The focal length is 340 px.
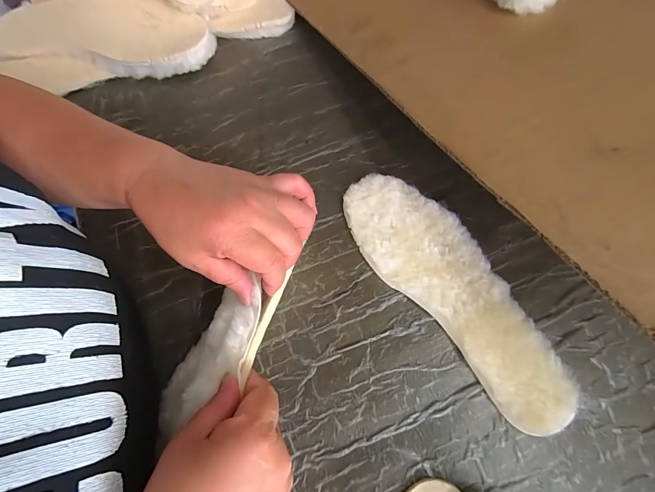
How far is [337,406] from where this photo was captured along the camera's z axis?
296 millimetres

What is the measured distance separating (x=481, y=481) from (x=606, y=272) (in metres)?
0.189

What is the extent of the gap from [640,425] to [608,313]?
0.093m

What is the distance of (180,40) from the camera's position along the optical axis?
397mm

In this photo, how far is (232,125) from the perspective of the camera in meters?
0.407

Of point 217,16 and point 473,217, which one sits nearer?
point 473,217

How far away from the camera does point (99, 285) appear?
22.2 centimetres

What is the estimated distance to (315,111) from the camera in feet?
1.341

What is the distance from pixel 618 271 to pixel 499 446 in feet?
0.557

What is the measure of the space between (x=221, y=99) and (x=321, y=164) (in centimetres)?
15.6

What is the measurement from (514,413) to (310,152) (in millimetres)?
323

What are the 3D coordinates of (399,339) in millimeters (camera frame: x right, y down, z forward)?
(67, 87, 315)

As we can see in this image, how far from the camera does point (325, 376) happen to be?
0.306 m

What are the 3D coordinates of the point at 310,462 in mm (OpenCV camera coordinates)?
(-14, 180, 282)

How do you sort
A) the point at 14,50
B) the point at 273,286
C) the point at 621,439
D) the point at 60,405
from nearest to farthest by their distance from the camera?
the point at 60,405 < the point at 273,286 < the point at 621,439 < the point at 14,50

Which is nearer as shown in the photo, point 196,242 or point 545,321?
point 196,242

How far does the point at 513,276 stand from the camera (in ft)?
1.093

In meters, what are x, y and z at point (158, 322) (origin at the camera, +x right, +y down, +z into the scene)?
(-0.161, 0.072, 0.322)

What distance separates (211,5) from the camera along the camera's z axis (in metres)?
0.417

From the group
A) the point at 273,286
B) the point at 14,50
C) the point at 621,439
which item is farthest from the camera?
the point at 14,50

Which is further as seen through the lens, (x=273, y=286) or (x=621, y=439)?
(x=621, y=439)

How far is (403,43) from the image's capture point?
376mm

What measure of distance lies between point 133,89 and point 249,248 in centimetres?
33.6
